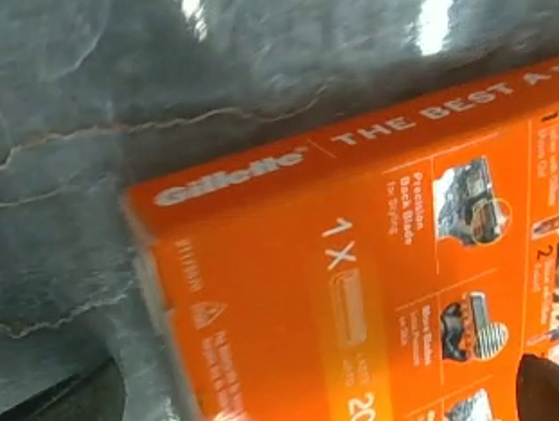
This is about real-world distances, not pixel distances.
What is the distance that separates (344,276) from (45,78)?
64 millimetres

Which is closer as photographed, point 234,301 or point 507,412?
point 234,301

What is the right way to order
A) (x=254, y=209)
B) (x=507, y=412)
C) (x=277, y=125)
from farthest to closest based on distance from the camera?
(x=507, y=412), (x=277, y=125), (x=254, y=209)

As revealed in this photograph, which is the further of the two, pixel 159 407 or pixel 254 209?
pixel 159 407

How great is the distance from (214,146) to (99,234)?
0.093 feet

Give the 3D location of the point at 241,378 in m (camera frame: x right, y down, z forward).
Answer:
(-0.007, 0.033, 0.138)

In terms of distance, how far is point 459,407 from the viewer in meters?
0.166

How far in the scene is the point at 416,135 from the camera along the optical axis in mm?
138

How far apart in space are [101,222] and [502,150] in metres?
0.080

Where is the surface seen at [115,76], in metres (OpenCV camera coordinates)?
(-0.029, -0.023, 0.130)

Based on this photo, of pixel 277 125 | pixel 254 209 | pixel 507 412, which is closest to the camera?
pixel 254 209

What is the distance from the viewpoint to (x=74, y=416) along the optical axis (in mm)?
122

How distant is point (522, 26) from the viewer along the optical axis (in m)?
0.161

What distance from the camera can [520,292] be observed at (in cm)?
15.9

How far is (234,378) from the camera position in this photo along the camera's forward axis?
5.40 inches

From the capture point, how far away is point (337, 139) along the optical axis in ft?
0.462

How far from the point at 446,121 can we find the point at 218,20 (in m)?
0.048

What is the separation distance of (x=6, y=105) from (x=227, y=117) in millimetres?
40

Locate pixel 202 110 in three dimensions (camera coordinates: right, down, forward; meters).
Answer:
(-0.015, -0.019, 0.139)

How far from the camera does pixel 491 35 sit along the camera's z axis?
0.159 m

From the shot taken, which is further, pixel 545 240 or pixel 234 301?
pixel 545 240

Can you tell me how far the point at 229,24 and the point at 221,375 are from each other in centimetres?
6.6

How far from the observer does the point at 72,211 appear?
0.447 feet
